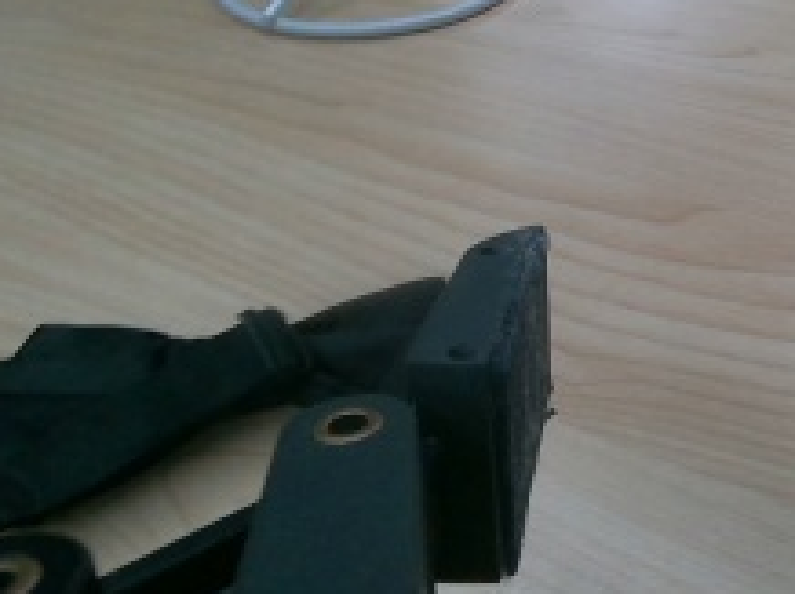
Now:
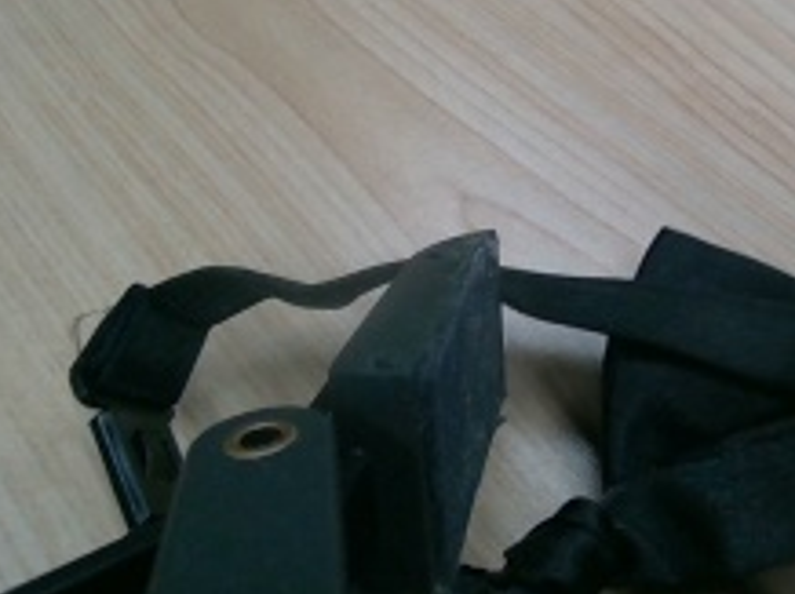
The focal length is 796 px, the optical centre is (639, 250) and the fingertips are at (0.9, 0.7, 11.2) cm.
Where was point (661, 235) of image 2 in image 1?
[41, 328]
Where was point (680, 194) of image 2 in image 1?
[112, 301]
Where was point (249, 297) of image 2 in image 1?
out of view
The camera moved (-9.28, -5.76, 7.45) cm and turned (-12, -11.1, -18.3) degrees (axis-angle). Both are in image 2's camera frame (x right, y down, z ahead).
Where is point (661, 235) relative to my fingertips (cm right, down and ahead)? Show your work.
In image 1: (41, 328)
Lens distortion: small
Without the rotation = (41, 328) rotated by (12, 11.1, 18.3) degrees = (272, 11)
Disparity in x = 272 - 661 = -389 px
Pixels from centre = 272 - 639 = -367 px
Depth = (focal length × move right - pixels from centre × move ahead) / disparity = (796 × (-9.28) - (-367) × 7.45) / (-389) = (-7386.88 - (-2734.15)) / (-389) = -4652.73 / (-389) = 12.0 cm
Right of the camera = (x - centre x) × depth / focal length = (661 - 639) × 12.0 / 796 = 0.3 cm
Down from the camera = (y - centre y) × depth / focal length = (235 - 250) × 12.0 / 796 = -0.2 cm
From the fingertips = (right, down, depth) - fingertips = (0.3, -0.2, 12.0) - (0.9, 0.7, 11.2) = (-0.6, -0.9, 0.8) cm
Between the fingers? maybe
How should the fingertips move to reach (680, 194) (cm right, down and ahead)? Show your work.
In image 1: (112, 301)
Lens distortion: small
Without the rotation = (112, 301) rotated by (12, 11.1, 18.3) degrees = (333, 5)
Disparity in x = 333 - 680 = -347 px
Pixels from centre = 333 - 639 = -306 px
Depth = (focal length × move right - pixels from centre × move ahead) / disparity = (796 × (-9.28) - (-306) × 7.45) / (-347) = (-7386.88 - (-2279.7)) / (-347) = -5107.18 / (-347) = 14.7 cm
Right of the camera = (x - centre x) × depth / focal length = (680 - 639) × 14.7 / 796 = 0.8 cm
Down from the camera = (y - centre y) × depth / focal length = (194 - 250) × 14.7 / 796 = -1.0 cm
From the fingertips = (right, down, depth) - fingertips = (0.8, -1.0, 14.7) - (0.9, 0.7, 11.2) = (-0.1, -1.7, 3.5) cm
Between the fingers? no
